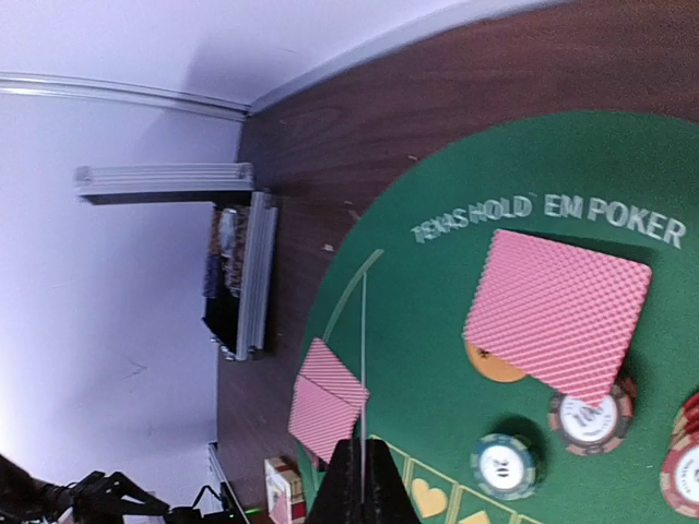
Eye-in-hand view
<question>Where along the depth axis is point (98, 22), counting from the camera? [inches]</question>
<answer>Roughly 11.0 in.</answer>
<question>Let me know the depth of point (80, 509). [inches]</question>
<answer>Point (80, 509) sits about 9.3 in away.</answer>
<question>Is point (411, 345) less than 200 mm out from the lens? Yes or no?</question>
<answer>no</answer>
